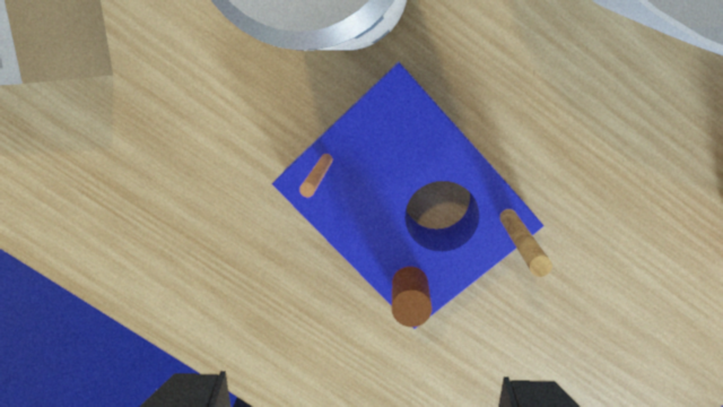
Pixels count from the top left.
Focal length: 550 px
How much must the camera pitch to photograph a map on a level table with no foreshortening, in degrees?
16°
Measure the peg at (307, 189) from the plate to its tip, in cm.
5 centimeters
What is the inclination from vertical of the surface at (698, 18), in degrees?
90°
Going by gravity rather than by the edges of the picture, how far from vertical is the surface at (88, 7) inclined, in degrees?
0°
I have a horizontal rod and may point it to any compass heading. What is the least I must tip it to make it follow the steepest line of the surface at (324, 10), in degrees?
0°
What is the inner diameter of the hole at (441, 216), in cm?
3 centimeters
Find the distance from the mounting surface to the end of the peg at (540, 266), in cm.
6 centimeters
